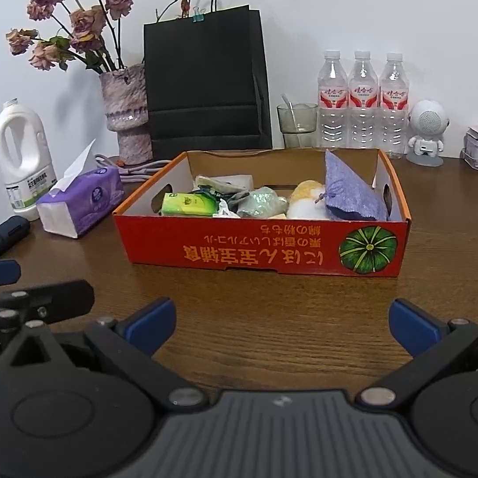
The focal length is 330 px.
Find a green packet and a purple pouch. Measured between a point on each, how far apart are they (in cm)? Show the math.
Green packet: at (188, 205), depth ≈ 38.2 cm
Purple pouch: at (68, 213), depth ≈ 41.7 cm
Gap in the image plane ≈ 21.1 cm
Depth gap = 41.7 − 38.2 = 3.5 cm
Straight-line distance = √(gap in the image plane² + depth gap²) = √(21.1² + 3.5²) = 21.4 cm
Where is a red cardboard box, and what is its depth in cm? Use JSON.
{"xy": [286, 246], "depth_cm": 33.2}
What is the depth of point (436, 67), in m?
0.59
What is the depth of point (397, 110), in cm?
60.9
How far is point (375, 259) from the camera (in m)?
0.33
